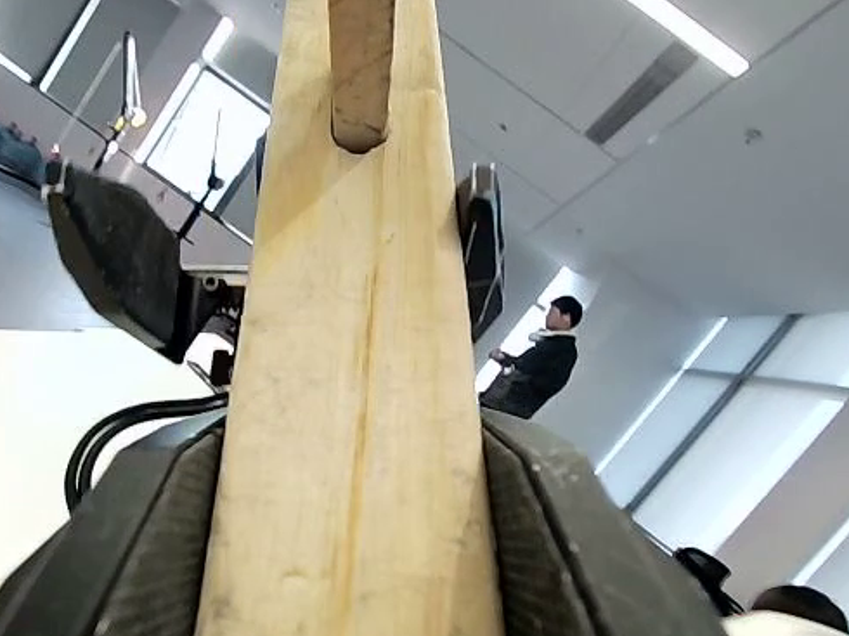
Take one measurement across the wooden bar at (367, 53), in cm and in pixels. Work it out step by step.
Physical span ~ 1.2 cm
Opposite edges: (331, 53), (392, 53)
Span in the image = 392 - 331 = 61 px
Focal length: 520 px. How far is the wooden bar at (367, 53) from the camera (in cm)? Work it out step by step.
Distance from the camera = focal length * physical span / span in the image = 520 * 1.2 / 61 = 10.2 cm
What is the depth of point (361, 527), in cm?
7.3
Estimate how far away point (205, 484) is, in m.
0.076
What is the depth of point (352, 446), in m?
0.079
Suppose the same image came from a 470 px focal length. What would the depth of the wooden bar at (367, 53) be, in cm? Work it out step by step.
Distance from the camera = focal length * physical span / span in the image = 470 * 1.2 / 61 = 9.2 cm
